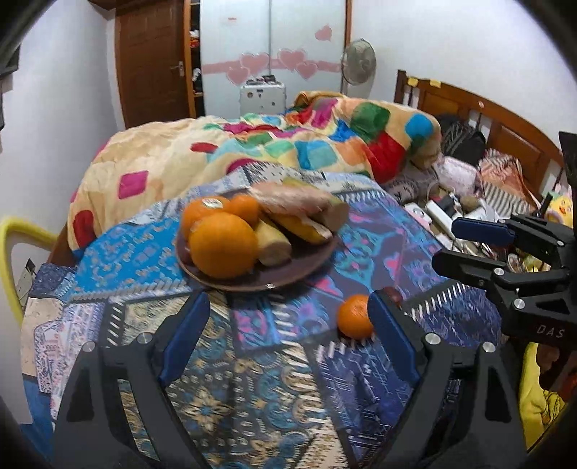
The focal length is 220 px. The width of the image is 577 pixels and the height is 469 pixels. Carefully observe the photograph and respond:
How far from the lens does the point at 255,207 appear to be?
0.718 ft

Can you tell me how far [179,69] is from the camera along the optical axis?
1.69 m

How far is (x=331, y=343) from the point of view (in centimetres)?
16.7

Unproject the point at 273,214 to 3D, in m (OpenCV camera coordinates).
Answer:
(-0.017, -0.019, 0.231)

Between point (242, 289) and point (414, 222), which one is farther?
point (414, 222)

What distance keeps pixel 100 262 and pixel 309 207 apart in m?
0.30

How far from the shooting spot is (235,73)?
5.086 feet

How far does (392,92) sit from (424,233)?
5.582ft

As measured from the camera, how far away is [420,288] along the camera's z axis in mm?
206

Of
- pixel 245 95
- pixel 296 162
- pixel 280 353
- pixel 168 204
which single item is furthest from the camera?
pixel 245 95

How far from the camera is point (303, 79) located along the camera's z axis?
174.1 centimetres

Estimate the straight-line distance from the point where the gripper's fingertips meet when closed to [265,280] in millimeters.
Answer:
79

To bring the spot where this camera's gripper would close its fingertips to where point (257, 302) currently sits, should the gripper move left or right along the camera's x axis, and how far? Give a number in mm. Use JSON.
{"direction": "left", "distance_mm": 30}

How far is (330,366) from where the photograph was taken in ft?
0.49

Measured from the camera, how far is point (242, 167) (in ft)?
1.49

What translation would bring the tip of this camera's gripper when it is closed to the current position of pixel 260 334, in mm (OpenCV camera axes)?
(-24, 52, 45)

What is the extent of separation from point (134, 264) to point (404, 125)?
0.73 meters

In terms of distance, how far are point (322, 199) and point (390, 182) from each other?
51.5cm

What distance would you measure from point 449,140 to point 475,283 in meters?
1.12

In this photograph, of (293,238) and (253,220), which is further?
(293,238)

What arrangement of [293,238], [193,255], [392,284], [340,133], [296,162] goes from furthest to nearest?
[340,133]
[296,162]
[293,238]
[392,284]
[193,255]

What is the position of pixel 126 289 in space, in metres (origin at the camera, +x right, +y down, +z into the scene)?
(-0.191, 0.067, 0.203)

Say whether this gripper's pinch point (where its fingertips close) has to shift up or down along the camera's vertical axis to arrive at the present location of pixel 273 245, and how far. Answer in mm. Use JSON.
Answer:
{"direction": "up", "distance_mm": 23}

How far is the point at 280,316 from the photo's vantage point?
0.621ft

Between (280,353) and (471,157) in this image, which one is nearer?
(280,353)

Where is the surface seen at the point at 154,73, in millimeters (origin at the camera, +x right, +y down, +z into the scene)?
(-1467, -1733, 1609)

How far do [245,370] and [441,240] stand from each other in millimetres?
634
